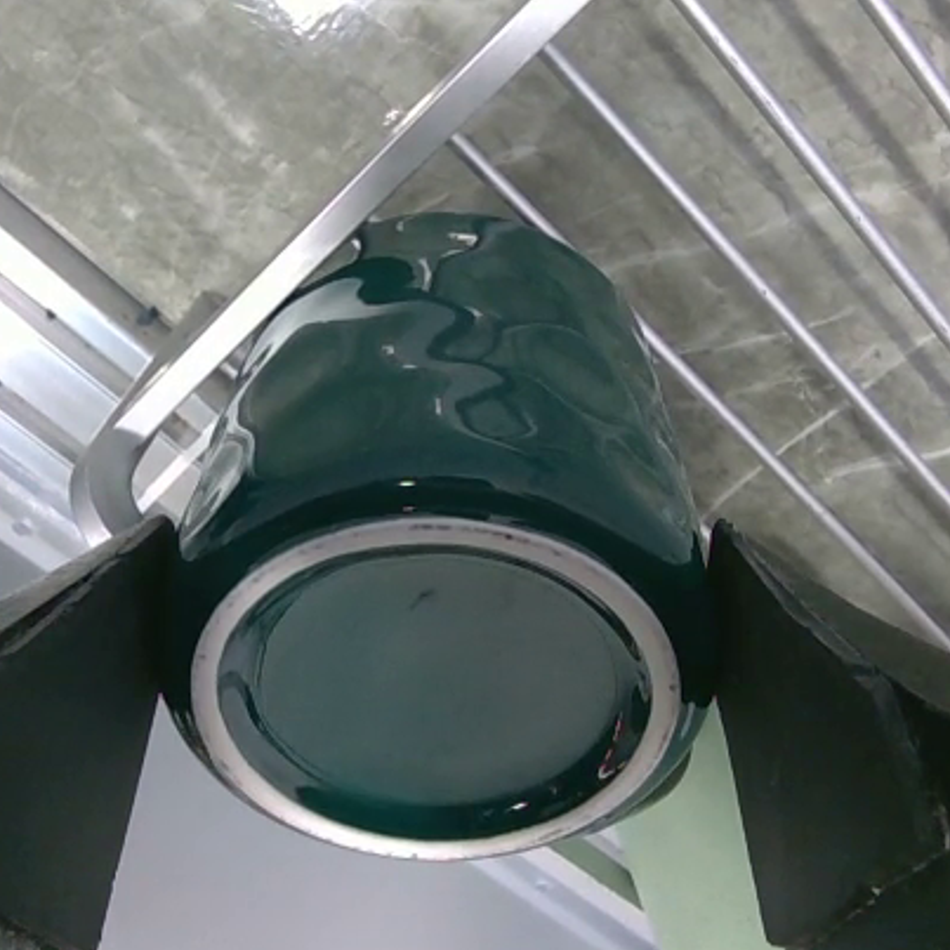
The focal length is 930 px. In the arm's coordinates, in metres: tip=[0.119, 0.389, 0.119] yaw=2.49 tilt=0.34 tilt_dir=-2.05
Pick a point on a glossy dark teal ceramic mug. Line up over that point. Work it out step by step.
Glossy dark teal ceramic mug: at (441, 640)
Going straight down, the gripper lands at: (440, 549)
Error right in the picture ≈ 0.003 m
Error up in the picture ≈ 0.003 m
Picture right, in the arm's axes = (cos(yaw), sin(yaw)) = (cos(2.49), sin(2.49)) = (-0.795, 0.606)
Picture up, in the arm's axes = (-sin(yaw), cos(yaw)) = (-0.606, -0.795)
Move = error right × picture right + error up × picture up = 0.003 × (-0.795, 0.606) + 0.003 × (-0.606, -0.795) = (-0.004, -0.001) m
Target = tip + move = (0.119, 0.389) + (-0.004, -0.001) = (0.115, 0.388) m
Length of the move = √((-0.004)² + (-0.001)²) = 0.004 m
Lined up to begin with (within 0.02 m)? 0.004 < 0.02, so yes
